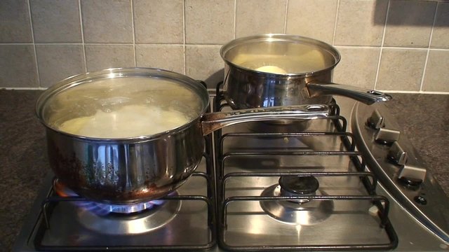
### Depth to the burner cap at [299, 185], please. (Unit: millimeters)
956 mm

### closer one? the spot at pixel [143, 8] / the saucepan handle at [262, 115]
the saucepan handle at [262, 115]

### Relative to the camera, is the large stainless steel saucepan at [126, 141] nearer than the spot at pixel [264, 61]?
yes

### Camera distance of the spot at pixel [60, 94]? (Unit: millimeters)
962 mm

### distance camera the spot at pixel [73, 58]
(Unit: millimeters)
1254 mm

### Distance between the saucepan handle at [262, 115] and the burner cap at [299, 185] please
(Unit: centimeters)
11.9 cm

